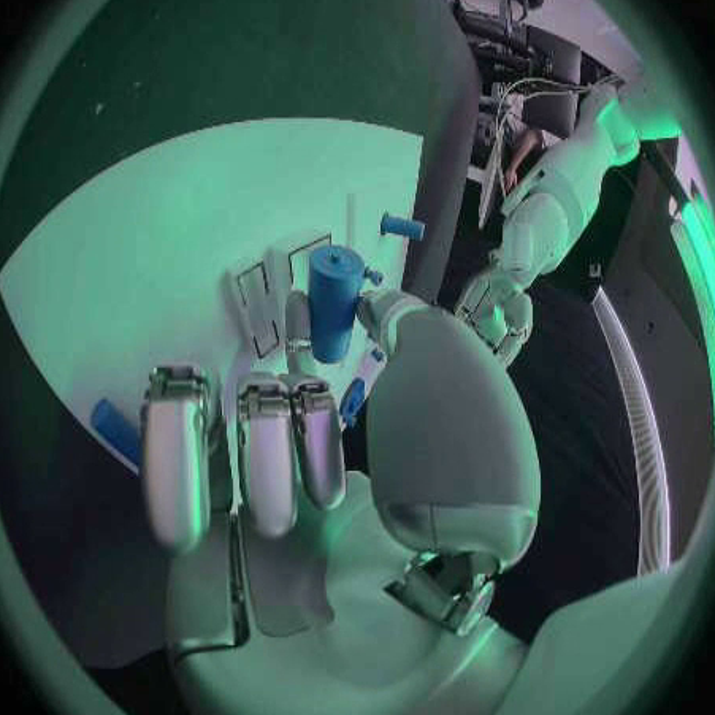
Operator: The surface at (479,294) and the surface at (256,243): which one is nearer to the camera?
Robot: surface at (256,243)
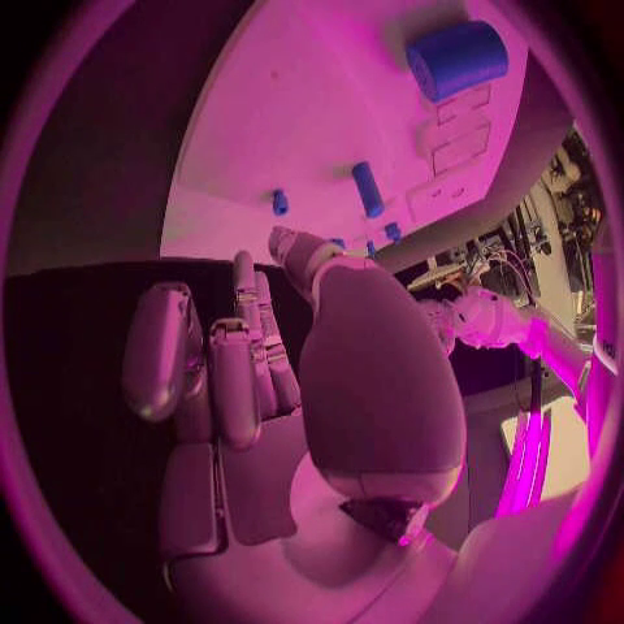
Operator: The surface at (449,189) and the bar at (368,189): which one is nearer to the camera?
Robot: bar at (368,189)
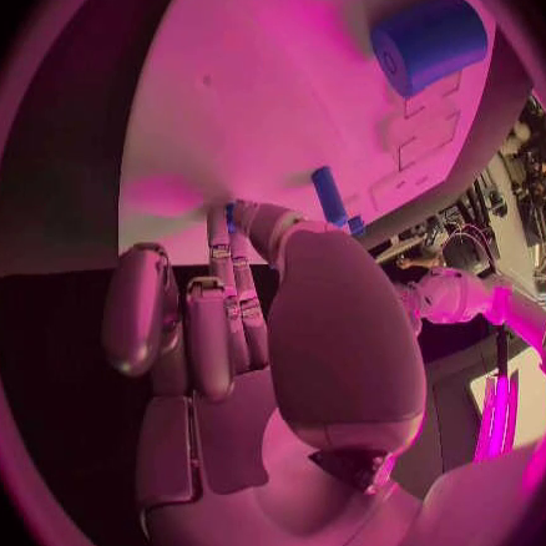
Operator: The surface at (372,129) and the surface at (190,259): which one is nearer to the camera?
Robot: surface at (372,129)
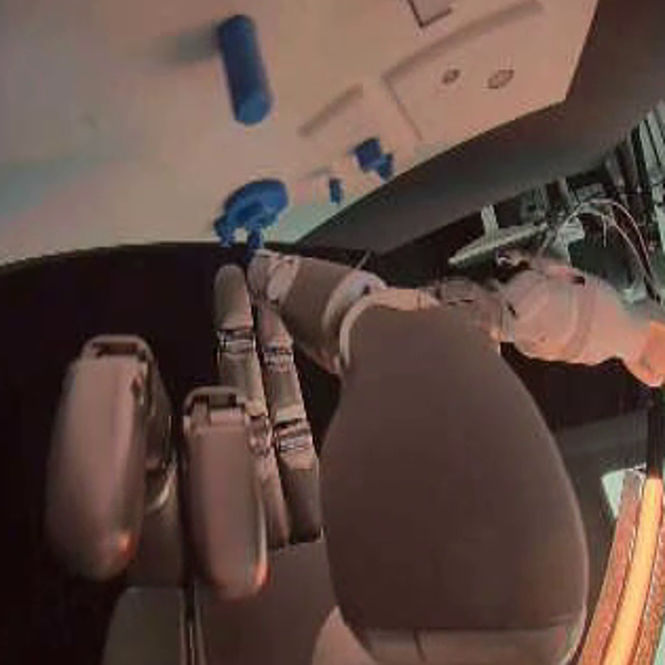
Operator: The cylinder at (243,68) and the surface at (239,165): which one is nearer to the camera?
Robot: cylinder at (243,68)
